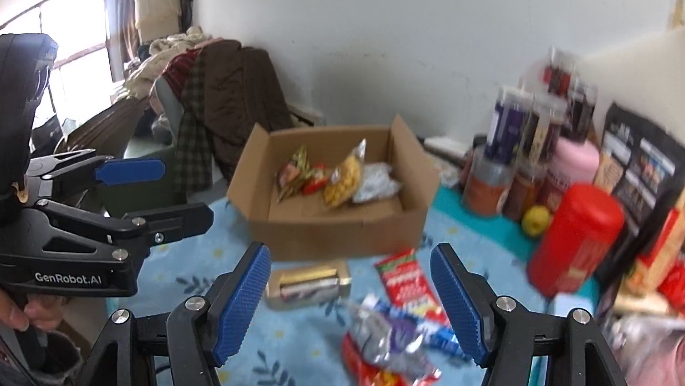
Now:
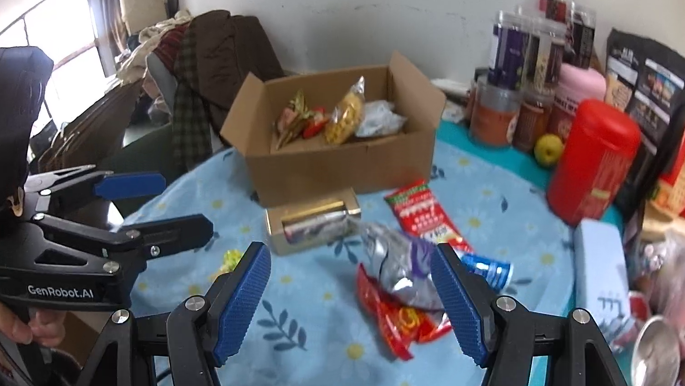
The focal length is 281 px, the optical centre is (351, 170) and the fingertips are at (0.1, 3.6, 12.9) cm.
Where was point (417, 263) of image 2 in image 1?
[395, 342]
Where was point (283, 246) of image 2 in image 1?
[278, 304]
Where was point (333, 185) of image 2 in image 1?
[328, 250]
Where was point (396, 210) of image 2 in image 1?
[384, 278]
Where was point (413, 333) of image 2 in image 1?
out of view
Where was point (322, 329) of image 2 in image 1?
[309, 380]
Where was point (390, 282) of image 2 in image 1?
[370, 357]
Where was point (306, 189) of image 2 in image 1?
[303, 252]
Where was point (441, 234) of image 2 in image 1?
[422, 305]
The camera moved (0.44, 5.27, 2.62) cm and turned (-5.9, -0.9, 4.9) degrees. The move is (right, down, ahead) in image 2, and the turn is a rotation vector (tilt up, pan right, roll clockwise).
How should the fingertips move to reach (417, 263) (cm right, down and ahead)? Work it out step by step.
Same point in image 1: (395, 342)
Lens distortion: too large to triangulate
Depth ≈ 19.0 cm
Right of the camera ≈ 4.7 cm
Down from the camera ≈ 6.6 cm
Offset = (right, down, depth) - fingertips = (4.7, 6.6, 19.0) - (0.1, 3.6, 12.9) = (4.6, 3.0, 6.1) cm
Between the fingers? no
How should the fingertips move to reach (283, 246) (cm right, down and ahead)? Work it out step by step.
Same point in image 1: (278, 304)
Lens distortion: too large to triangulate
Depth ≈ 29.0 cm
Right of the camera ≈ -7.3 cm
Down from the camera ≈ 8.2 cm
Offset = (right, down, depth) - fingertips = (-7.3, 8.2, 29.0) - (0.1, 3.6, 12.9) = (-7.4, 4.6, 16.1) cm
Between the fingers? no
